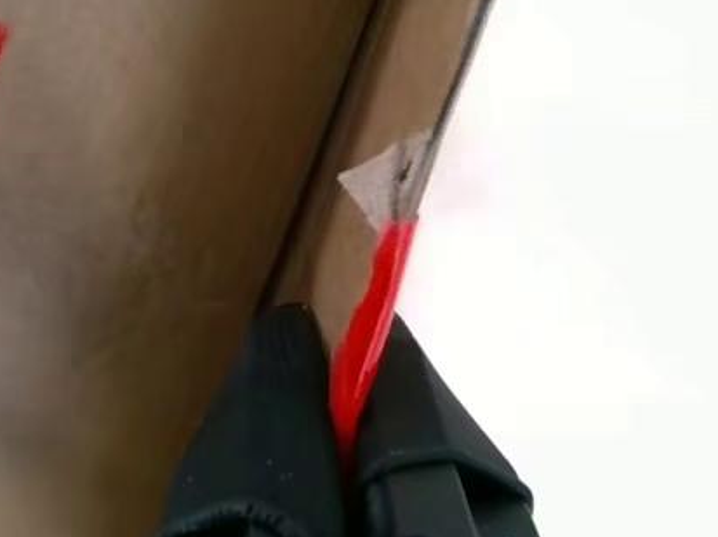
Prompt: distance from camera to pixel (378,271), in cm?
Response: 6.5cm

Prompt: How much distance separates the camera from pixel (251,89), in cm?
Response: 10.2cm

Prompt: Please determine how far apart pixel (378,271) and pixel (77,372) are. (in cm)
Response: 5.9cm

